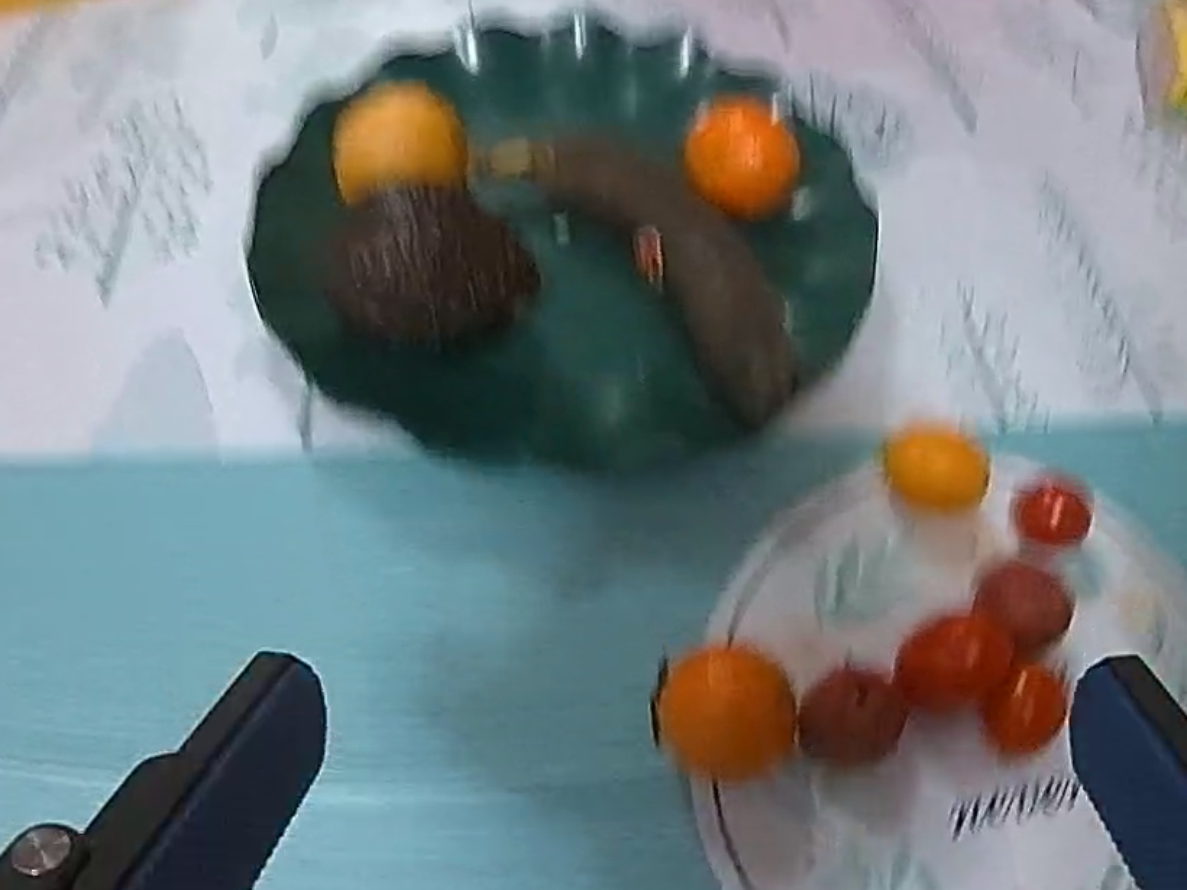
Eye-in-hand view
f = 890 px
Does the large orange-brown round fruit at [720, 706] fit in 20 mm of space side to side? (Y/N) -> N
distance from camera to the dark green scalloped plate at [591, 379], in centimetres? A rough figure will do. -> 30 cm
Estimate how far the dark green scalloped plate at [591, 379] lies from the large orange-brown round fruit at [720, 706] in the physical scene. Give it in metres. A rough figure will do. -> 0.13 m
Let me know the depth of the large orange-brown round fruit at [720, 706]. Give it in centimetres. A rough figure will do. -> 22 cm
